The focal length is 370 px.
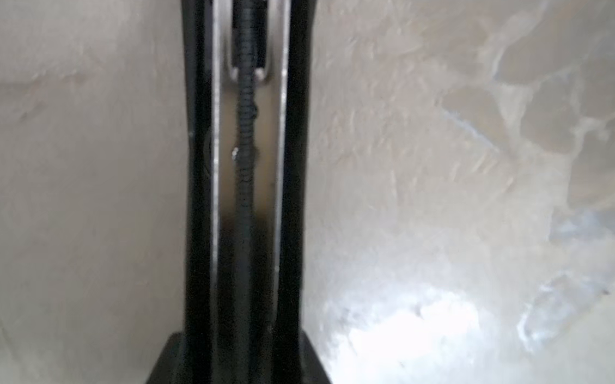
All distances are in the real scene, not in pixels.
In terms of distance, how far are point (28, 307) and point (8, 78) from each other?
56 mm

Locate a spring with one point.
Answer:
(247, 98)

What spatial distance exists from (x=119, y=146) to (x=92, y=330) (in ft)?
0.154

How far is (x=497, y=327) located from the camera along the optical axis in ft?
0.379

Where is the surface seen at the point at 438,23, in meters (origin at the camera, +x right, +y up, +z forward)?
(0.032, 0.040, 0.094)

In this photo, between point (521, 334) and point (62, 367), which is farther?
point (521, 334)

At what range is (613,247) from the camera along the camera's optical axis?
0.383 ft

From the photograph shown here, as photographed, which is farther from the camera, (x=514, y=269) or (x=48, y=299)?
(x=514, y=269)

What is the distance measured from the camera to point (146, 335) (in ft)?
0.316

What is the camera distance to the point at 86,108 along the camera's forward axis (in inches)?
3.19

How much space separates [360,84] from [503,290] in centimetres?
6.5

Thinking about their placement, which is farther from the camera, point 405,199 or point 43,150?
point 405,199

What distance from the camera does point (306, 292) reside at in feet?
0.337

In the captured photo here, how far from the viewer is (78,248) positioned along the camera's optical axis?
0.288 feet

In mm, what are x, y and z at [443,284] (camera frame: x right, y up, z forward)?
(34, -22, 110)

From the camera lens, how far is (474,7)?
0.095 meters

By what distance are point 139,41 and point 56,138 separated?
3.1 centimetres

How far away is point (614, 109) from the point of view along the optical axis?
4.27 inches
